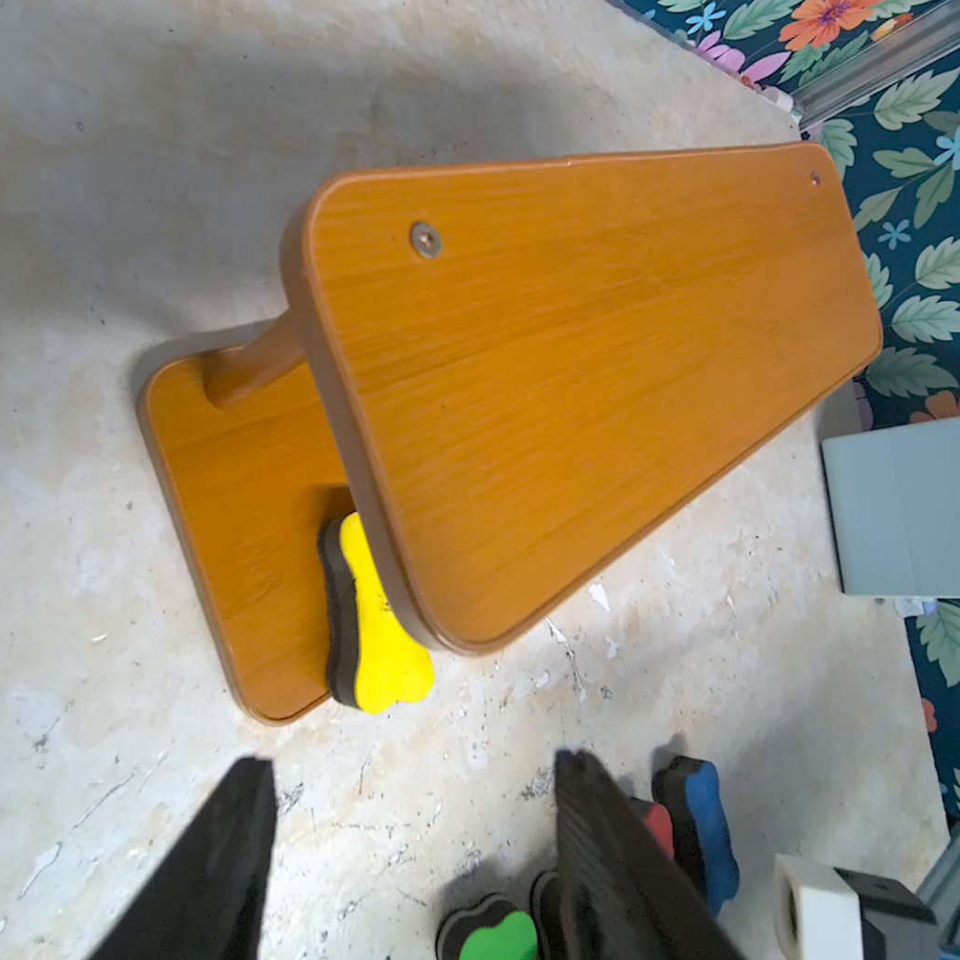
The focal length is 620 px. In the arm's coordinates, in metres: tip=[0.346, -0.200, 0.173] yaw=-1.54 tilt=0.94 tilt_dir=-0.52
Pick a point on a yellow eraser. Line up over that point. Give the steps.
Yellow eraser: pixel (383, 669)
Where the gripper would land: (158, 697)
Offset right in the picture ≈ 0.074 m
Offset up in the picture ≈ 0.008 m
Picture right, in the arm's axes = (cos(yaw), sin(yaw)) = (cos(-1.54), sin(-1.54)) = (0.031, -1.000)
Picture up, in the arm's axes = (-sin(yaw), cos(yaw)) = (1.000, 0.031)
Move = offset right × picture right + offset up × picture up = 0.074 × (0.031, -1.000) + 0.008 × (1.000, 0.031) = (0.010, -0.074) m
New position = tip + move = (0.346, -0.200) + (0.010, -0.074) = (0.356, -0.274) m
Distance to move = √(0.010² + (-0.074)²) = 0.075 m
Lined up already (within 0.02 m)? 0.075 ≥ 0.02, so no
